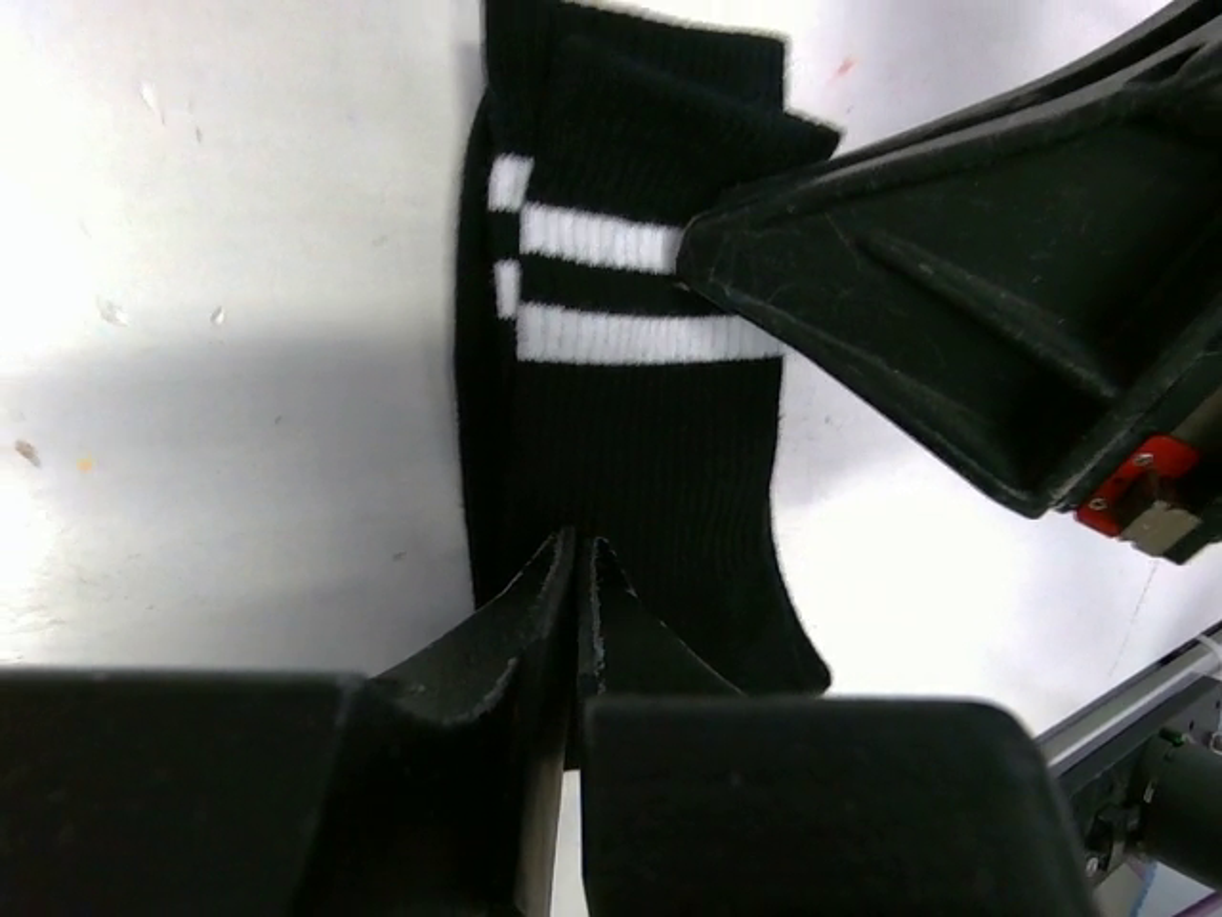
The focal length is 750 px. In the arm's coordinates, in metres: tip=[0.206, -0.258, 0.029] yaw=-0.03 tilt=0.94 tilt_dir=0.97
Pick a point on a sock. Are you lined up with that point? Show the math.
Sock: at (642, 444)
Spot straight below the gripper: (532, 535)
Gap right in the picture ≈ 0.019 m
Gap up in the picture ≈ 0.020 m
Picture right, in the arm's axes = (cos(yaw), sin(yaw)) = (cos(-0.03), sin(-0.03)) = (1.000, -0.030)
Picture up, in the arm's axes = (-sin(yaw), cos(yaw)) = (0.030, 1.000)
Move = gap right × picture right + gap up × picture up = 0.019 × (1.000, -0.030) + 0.020 × (0.030, 1.000) = (0.020, 0.019) m
Target = tip + move = (0.206, -0.258) + (0.020, 0.019) = (0.226, -0.239) m
Length of the move = √(0.020² + 0.019²) = 0.028 m
Lined up (within 0.02 m)? 0.028 ≥ 0.02, so no
